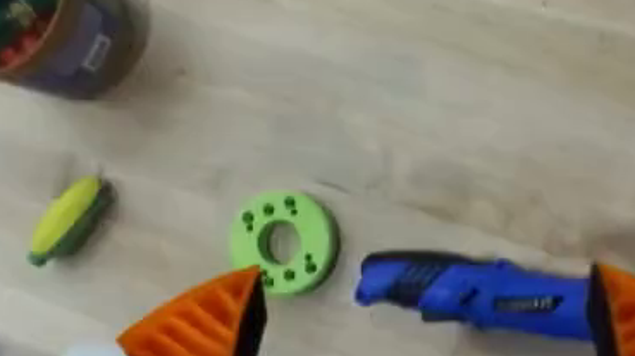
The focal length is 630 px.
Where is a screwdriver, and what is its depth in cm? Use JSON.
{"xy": [482, 293], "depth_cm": 46.4}
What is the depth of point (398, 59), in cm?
52.7
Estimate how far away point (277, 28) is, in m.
0.549
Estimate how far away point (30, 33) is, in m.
0.512
